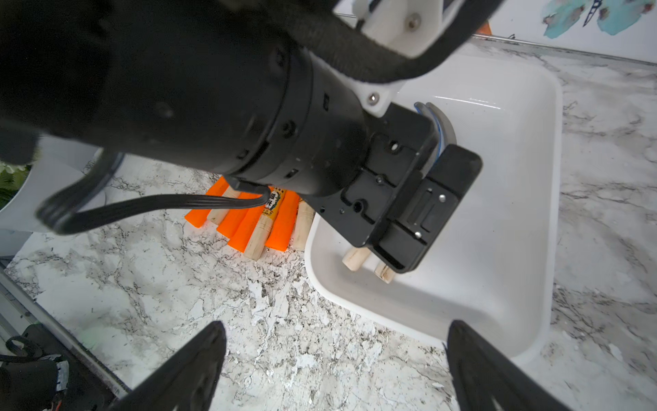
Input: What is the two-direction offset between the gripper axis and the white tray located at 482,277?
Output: Shift 19.3 centimeters right and 12.1 centimeters down.
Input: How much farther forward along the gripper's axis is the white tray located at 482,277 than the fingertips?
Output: 16.2 centimeters.
